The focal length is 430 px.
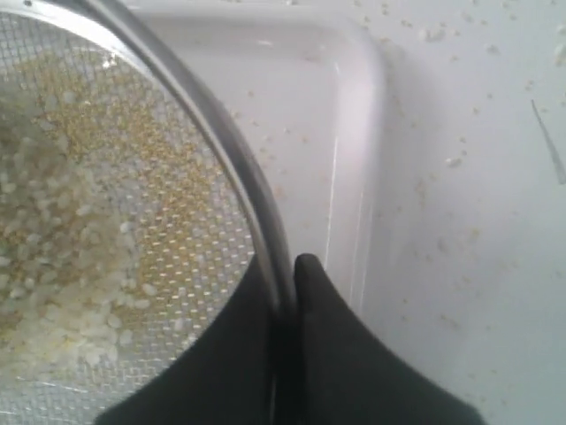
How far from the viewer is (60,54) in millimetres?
117

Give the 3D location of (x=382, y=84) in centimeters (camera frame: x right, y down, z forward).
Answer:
(4.0, -4.4, 17.5)

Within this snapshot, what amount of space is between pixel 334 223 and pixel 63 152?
10.9 centimetres

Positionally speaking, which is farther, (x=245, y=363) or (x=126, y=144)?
(x=126, y=144)

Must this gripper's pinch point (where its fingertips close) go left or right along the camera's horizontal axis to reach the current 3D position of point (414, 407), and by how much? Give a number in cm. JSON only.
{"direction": "right", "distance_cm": 1.9}

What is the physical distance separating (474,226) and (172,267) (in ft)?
0.418

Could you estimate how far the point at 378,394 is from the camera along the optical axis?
0.220 ft

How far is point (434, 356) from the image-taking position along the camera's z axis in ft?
0.634

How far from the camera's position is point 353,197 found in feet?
0.607

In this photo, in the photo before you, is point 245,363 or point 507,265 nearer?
point 245,363

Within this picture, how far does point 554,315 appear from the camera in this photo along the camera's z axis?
187 millimetres

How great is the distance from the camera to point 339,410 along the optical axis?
0.062m

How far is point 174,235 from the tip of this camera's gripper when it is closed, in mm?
38

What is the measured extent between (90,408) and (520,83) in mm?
198

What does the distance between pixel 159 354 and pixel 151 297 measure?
0.061ft

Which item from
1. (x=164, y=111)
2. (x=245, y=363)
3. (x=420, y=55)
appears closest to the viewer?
(x=245, y=363)

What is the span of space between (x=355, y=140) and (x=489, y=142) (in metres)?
0.055

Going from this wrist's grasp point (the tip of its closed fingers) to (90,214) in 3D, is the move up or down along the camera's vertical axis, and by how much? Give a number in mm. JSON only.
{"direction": "up", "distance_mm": 26}

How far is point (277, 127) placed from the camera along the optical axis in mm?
185

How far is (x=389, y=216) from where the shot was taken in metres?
0.188

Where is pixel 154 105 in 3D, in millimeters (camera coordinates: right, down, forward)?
(-35, -25, 121)

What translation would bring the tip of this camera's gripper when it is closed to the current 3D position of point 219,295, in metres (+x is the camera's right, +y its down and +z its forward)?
(-0.018, -0.002, 0.012)

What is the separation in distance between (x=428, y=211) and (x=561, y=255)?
5.7 cm

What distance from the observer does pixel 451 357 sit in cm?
19.3

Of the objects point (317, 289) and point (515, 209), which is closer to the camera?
point (317, 289)

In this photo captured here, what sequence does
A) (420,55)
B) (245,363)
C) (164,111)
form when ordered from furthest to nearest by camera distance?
(420,55)
(164,111)
(245,363)

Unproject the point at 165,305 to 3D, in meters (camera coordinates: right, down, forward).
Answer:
(-0.035, 0.033, 0.132)
